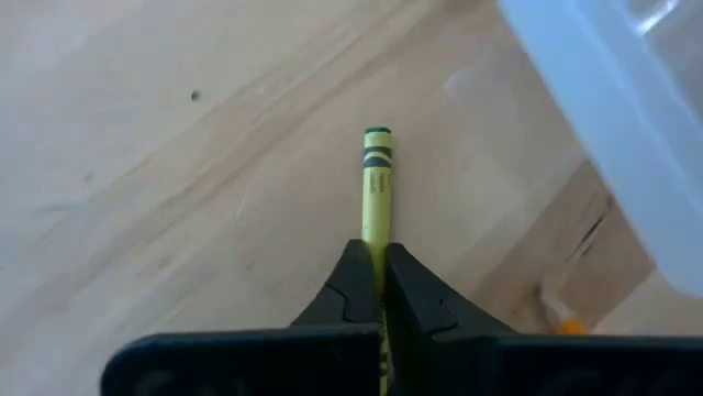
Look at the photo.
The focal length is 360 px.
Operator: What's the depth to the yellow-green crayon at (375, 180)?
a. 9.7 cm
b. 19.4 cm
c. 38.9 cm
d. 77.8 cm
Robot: a
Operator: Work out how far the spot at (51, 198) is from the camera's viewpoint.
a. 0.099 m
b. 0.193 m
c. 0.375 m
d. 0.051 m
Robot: a
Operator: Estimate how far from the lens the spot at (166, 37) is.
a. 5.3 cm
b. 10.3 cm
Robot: b
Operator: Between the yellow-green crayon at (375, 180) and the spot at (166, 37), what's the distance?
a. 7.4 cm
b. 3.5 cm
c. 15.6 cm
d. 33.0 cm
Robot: a
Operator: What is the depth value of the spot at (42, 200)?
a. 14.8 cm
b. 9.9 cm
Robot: b
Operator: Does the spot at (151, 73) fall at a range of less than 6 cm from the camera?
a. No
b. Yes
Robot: a
